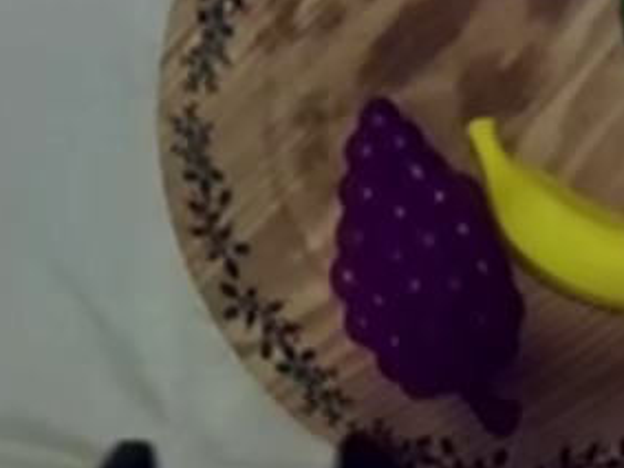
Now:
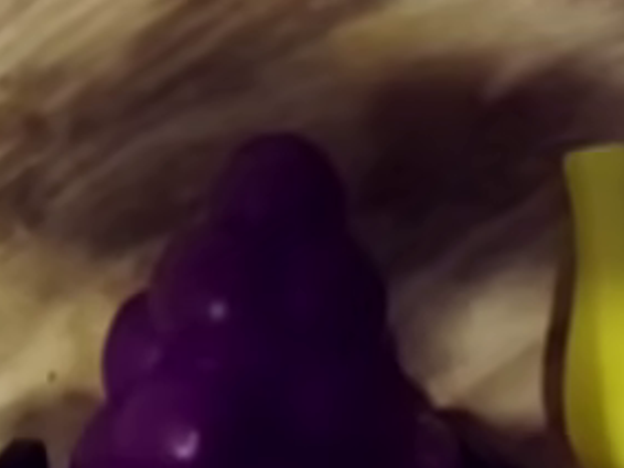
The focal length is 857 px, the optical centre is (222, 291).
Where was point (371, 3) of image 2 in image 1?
[451, 39]
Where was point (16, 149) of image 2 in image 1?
[312, 126]
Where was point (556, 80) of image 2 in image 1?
[528, 55]
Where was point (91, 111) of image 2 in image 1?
[344, 104]
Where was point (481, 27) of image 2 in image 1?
[494, 41]
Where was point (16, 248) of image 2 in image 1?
[316, 172]
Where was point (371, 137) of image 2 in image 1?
[459, 94]
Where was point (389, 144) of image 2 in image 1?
[467, 96]
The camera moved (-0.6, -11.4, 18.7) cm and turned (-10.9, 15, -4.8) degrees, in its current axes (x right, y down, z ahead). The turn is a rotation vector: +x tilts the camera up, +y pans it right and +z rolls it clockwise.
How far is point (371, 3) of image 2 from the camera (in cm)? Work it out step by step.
In image 1: (451, 39)
Lens distortion: too large to triangulate
Estimated depth ≈ 13.7 cm
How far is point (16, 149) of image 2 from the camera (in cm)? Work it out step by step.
In image 1: (312, 126)
Lens distortion: too large to triangulate
Estimated depth ≈ 15.9 cm
